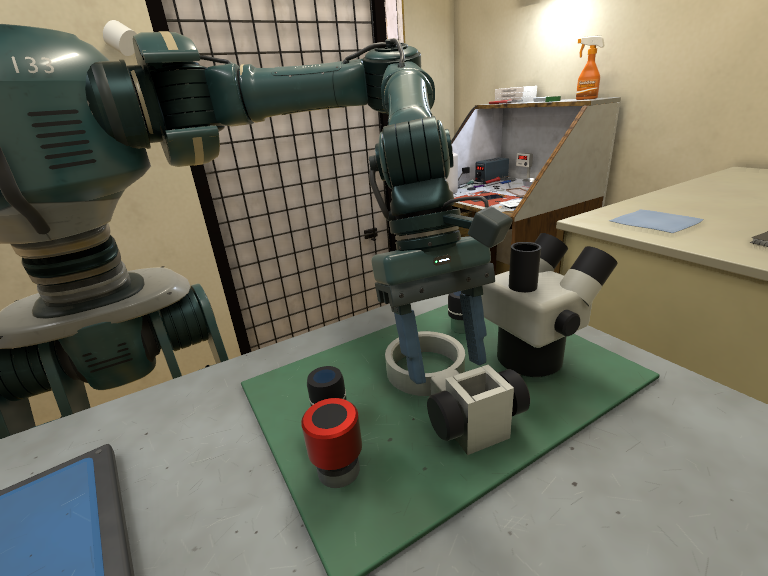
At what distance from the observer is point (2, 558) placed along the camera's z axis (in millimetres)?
303

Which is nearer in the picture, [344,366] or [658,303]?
[344,366]

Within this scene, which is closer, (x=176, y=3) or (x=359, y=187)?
(x=176, y=3)

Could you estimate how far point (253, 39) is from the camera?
61.45 inches

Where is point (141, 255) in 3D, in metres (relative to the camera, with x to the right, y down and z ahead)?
(-0.944, -0.126, 1.580)

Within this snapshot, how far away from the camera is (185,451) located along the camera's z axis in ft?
1.35

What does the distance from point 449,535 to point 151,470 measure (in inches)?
11.28

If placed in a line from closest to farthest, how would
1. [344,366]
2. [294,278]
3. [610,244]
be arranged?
1. [344,366]
2. [610,244]
3. [294,278]

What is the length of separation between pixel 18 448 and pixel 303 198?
151.6 cm

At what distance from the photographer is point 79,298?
0.67 metres

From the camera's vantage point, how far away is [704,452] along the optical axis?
0.36 metres

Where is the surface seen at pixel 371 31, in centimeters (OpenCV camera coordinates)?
(-5.5, -112.5, 178.0)

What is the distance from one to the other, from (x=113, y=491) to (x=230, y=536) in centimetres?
11.7

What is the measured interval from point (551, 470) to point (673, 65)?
68.55 inches

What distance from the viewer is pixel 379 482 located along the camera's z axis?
0.35m

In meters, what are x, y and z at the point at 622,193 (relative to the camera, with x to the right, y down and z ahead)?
(1.039, -0.412, 1.768)

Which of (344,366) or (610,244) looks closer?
(344,366)

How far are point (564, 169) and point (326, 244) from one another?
1.09 m

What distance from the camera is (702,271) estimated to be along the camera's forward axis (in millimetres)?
774

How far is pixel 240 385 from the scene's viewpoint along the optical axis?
0.50 meters

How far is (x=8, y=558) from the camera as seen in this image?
303 mm

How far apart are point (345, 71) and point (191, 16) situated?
1243 mm

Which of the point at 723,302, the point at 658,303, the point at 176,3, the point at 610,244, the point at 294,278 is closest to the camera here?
the point at 723,302
